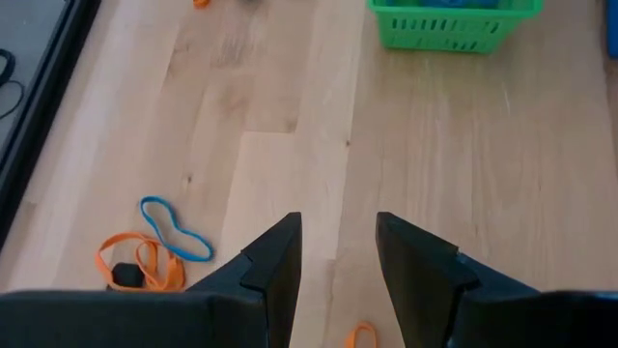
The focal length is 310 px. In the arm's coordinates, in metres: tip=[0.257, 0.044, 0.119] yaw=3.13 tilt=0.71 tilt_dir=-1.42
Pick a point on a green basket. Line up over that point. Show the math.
Green basket: pixel (419, 27)
Spot straight below the gripper: (351, 263)
Error right in the picture ≈ 0.060 m
Error up in the picture ≈ 0.166 m
Picture right, in the arm's axes = (cos(yaw), sin(yaw)) = (cos(3.13), sin(3.13)) = (-1.000, 0.012)
Picture up, in the arm's axes = (-sin(yaw), cos(yaw)) = (-0.012, -1.000)
Move = error right · picture right + error up · picture up = 0.060 · (-1.000, 0.012) + 0.166 · (-0.012, -1.000) = (-0.062, -0.165) m
Target = tip + move = (0.257, 0.044) + (-0.062, -0.165) = (0.195, -0.121) m
Distance to move = √((-0.062)² + (-0.165)²) = 0.176 m
Lined up already (within 0.02 m)? 0.176 ≥ 0.02, so no
